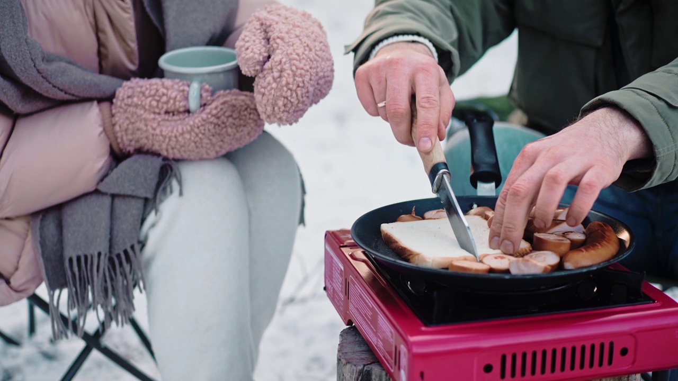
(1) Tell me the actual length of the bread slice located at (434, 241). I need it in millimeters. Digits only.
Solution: 110
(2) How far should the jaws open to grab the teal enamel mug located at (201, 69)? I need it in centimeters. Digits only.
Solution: 9
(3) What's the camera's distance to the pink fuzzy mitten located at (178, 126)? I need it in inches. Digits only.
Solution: 41
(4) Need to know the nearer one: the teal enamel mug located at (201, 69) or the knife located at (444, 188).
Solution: knife
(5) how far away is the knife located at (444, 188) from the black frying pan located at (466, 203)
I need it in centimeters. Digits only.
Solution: 11
